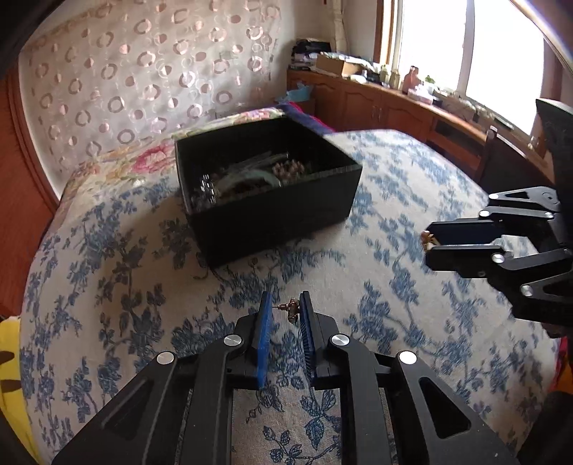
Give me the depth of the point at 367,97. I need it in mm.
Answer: 1194 mm, roughly.
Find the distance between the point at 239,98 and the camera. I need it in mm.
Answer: Depth: 1678 mm.
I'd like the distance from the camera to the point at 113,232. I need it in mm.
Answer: That's 179 mm.
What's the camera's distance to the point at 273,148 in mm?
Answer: About 233 mm.
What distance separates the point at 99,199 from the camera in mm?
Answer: The depth is 656 mm.
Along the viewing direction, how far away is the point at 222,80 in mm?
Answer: Close to 1485 mm.
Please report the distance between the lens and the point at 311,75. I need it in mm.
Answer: Roughly 1494 mm.
